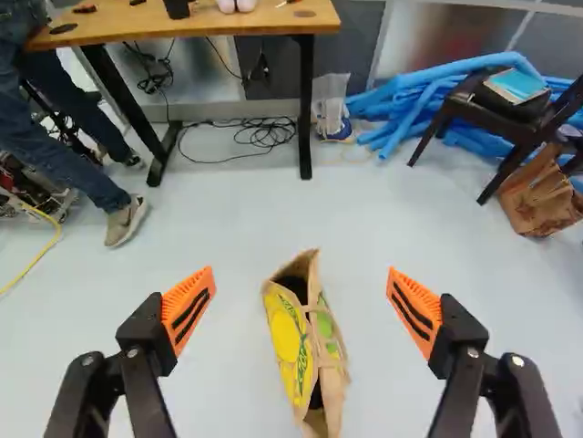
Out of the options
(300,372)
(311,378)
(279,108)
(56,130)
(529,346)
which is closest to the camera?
(311,378)

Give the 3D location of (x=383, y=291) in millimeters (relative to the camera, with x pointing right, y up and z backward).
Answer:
(367, -274, -949)

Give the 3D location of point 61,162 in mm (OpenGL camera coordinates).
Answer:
(-922, 255, -810)

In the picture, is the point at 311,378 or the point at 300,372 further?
the point at 300,372

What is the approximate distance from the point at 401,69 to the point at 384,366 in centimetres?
161.1

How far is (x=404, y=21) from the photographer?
1.104m

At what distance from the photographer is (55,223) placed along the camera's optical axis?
39.52 inches

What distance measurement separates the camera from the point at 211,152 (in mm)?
1399

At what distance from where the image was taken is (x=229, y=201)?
1.197 meters

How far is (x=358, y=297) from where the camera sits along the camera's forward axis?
3.067ft

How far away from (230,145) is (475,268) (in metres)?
1.530

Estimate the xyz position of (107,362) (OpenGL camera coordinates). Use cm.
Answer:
(-9.5, -6.6, -10.4)

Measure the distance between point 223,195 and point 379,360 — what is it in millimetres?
1073

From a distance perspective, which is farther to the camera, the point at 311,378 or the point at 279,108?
the point at 279,108

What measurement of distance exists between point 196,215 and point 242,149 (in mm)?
551

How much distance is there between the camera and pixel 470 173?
4.303ft

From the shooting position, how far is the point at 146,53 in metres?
1.147

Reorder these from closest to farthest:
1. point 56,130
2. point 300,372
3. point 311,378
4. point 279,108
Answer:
point 311,378 < point 300,372 < point 56,130 < point 279,108

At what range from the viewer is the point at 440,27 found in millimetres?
1137

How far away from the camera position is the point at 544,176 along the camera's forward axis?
3.220 feet

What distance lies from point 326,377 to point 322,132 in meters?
1.305

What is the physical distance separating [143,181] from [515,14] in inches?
89.25
